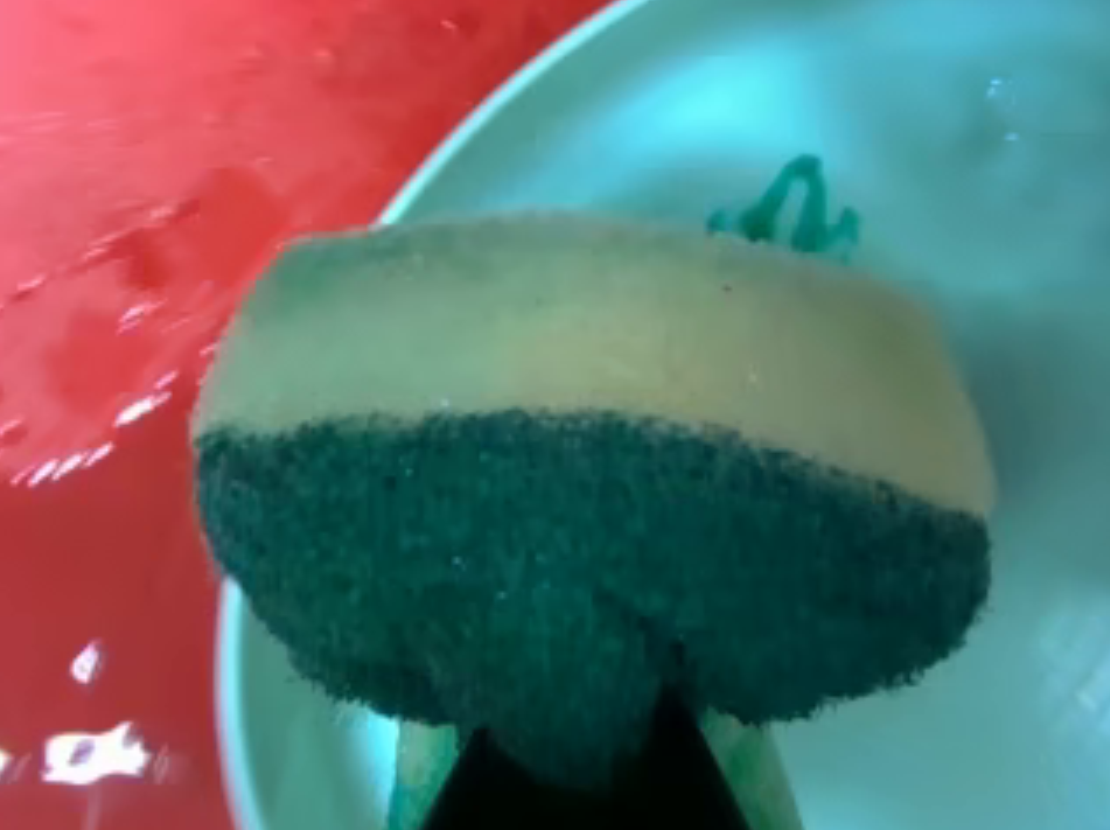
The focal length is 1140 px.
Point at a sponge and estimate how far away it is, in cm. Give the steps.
Location: (597, 478)
Edge pixels: (570, 215), (619, 759)
Size in the image = √((619 - 570)² + (759 - 215)²) = 546 px
Physical size ≈ 3.9 cm
Depth = focal length · physical size / size in the image = 1140 · 3.9 / 546 = 8.1 cm
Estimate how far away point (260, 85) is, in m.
0.133
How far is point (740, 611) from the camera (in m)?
0.080
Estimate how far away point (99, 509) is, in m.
0.144
